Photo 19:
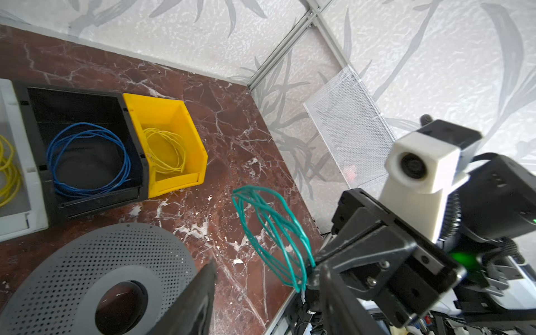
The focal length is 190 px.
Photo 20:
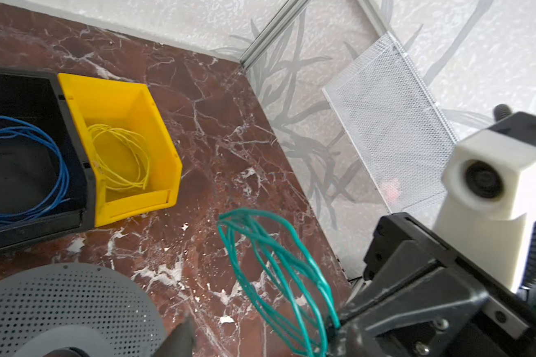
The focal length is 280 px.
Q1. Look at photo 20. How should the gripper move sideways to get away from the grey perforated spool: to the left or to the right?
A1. right

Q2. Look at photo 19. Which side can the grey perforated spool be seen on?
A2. left

